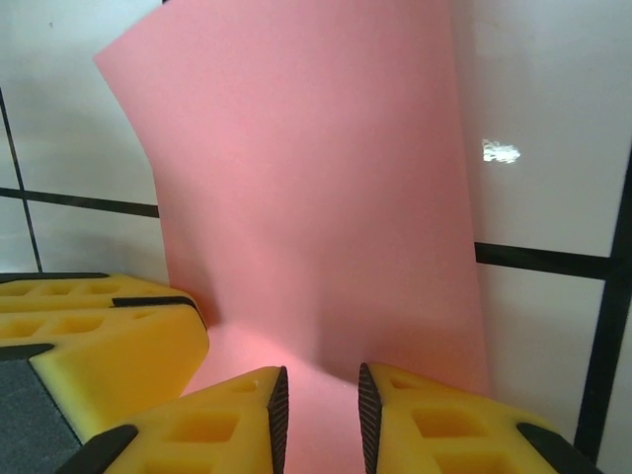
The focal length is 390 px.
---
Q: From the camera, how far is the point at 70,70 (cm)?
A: About 12.4 cm.
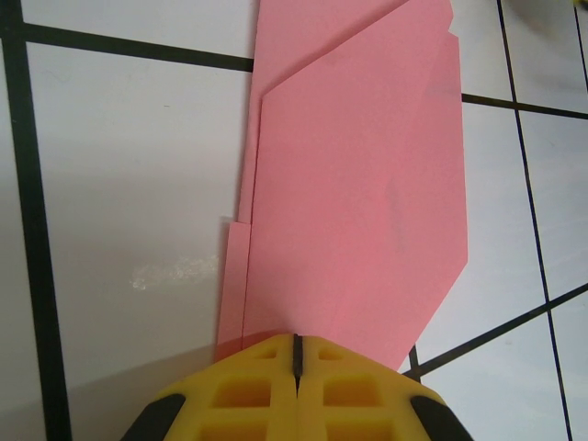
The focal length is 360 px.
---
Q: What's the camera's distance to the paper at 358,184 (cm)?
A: 11.3 cm, roughly.
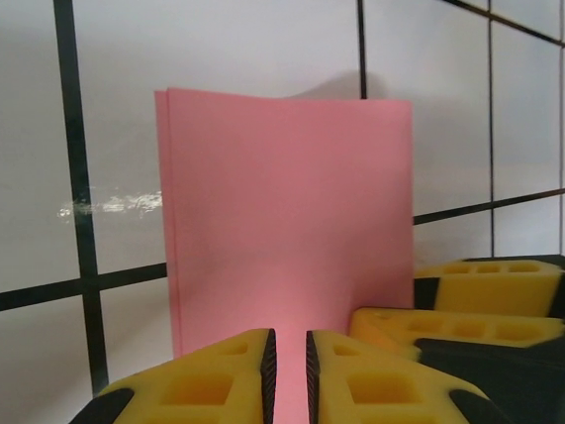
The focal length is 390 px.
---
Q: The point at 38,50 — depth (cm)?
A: Roughly 8.6 cm.
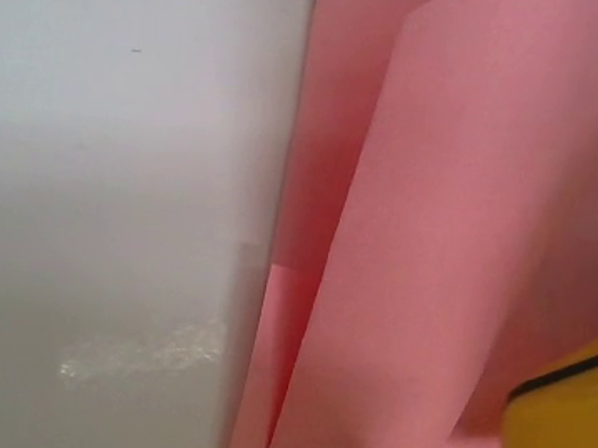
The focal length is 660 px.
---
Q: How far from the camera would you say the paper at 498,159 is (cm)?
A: Maybe 11.9 cm.
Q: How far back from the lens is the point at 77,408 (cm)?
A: 8.1 cm from the camera.
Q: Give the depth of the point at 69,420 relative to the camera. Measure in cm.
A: Approximately 8.0 cm.
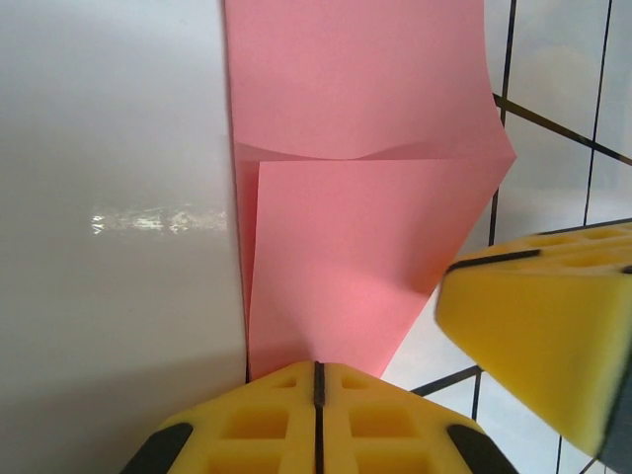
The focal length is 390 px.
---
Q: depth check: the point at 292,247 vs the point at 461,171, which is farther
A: Farther: the point at 461,171
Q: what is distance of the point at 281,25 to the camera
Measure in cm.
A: Depth: 8.2 cm.
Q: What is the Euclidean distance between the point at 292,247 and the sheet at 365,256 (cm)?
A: 2.4 cm or so.
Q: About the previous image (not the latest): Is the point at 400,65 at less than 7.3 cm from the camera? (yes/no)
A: no
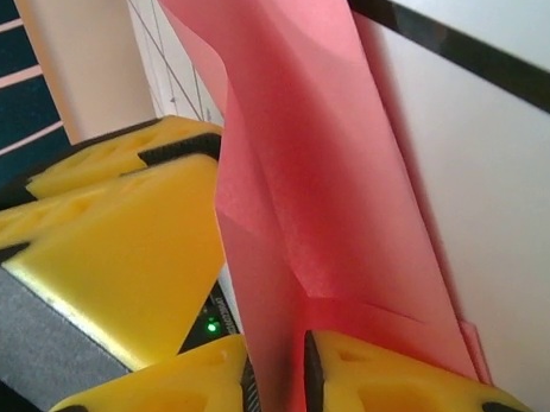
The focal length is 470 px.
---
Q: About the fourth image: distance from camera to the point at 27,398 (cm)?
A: The depth is 7.8 cm.
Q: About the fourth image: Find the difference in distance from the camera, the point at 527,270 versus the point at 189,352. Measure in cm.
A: Around 3.2 cm deeper.
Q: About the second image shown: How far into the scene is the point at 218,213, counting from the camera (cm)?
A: Approximately 9.1 cm.
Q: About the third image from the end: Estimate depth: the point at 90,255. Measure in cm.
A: The depth is 8.4 cm.
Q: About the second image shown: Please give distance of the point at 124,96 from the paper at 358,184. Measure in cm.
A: Roughly 6.8 cm in a straight line.
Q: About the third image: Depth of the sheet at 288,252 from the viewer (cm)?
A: Looks like 12.8 cm.
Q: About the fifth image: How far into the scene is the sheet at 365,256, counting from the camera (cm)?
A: Close to 10.3 cm.
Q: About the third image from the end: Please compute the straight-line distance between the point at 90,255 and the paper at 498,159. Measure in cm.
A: Around 7.3 cm.
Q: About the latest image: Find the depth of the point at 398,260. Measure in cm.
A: 7.9 cm.
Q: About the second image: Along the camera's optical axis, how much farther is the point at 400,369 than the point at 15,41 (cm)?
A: Approximately 4.7 cm.
